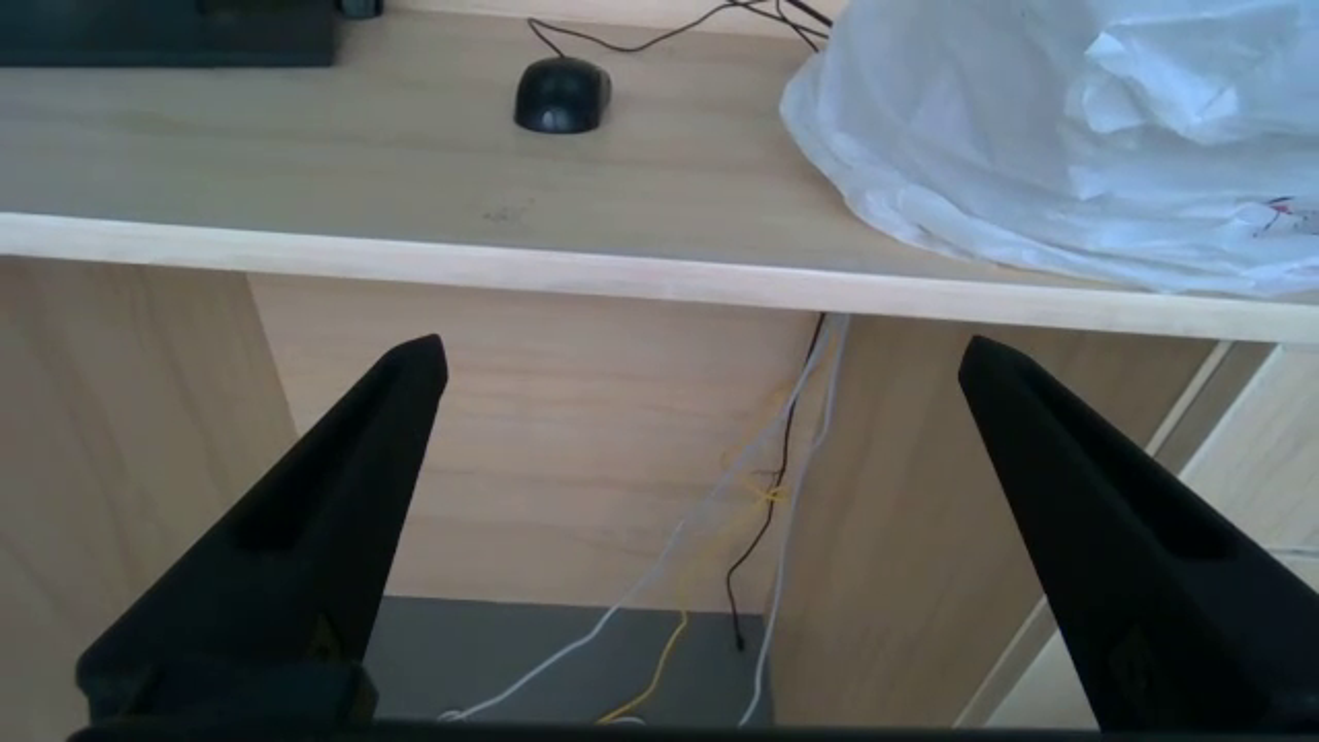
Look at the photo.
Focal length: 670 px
Planning a pinch grasp on the black computer mouse: how wide is it (centimeters)? 5.2 cm
depth from camera for the bag
Report lengths in centimeters. 22.7 cm
